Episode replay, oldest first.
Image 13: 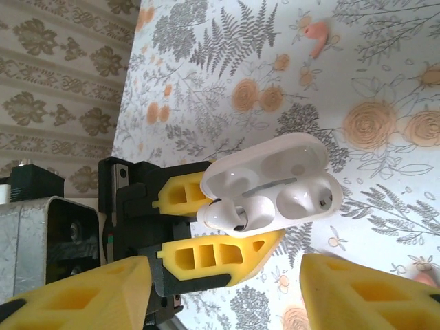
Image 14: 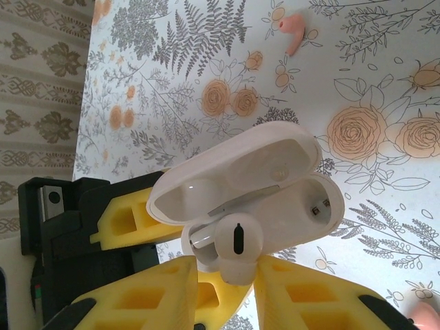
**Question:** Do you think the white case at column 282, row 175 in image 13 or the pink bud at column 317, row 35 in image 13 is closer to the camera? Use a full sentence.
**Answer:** Of the white case at column 282, row 175 in image 13 and the pink bud at column 317, row 35 in image 13, the shallower in depth is the white case.

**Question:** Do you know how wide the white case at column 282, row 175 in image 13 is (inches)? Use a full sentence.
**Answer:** Side to side, the width of the white case at column 282, row 175 in image 13 is about 1.6 inches.

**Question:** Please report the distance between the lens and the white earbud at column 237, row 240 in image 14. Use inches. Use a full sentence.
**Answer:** The distance from the camera to the white earbud at column 237, row 240 in image 14 comes out to 3.4 inches.

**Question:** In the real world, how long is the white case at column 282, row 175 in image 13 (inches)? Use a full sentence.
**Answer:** Based on the photo, the length of the white case at column 282, row 175 in image 13 is estimated at 2.4 inches.

